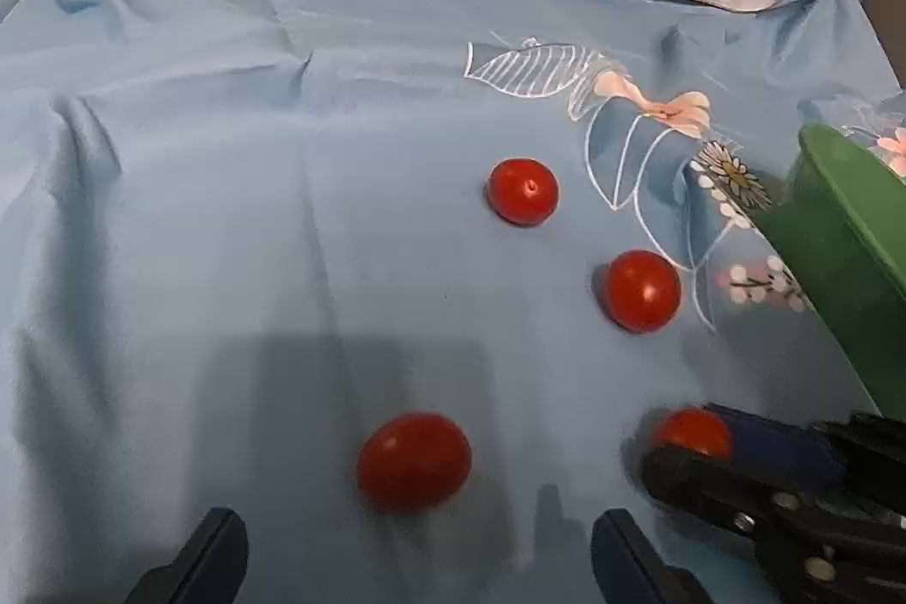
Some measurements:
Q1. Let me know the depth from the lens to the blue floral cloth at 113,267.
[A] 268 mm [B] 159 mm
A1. B

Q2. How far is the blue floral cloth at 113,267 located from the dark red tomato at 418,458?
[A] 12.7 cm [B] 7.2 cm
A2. A

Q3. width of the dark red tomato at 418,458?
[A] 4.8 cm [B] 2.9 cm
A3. B

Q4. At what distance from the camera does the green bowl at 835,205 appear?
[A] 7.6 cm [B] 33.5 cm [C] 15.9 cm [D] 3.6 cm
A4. C

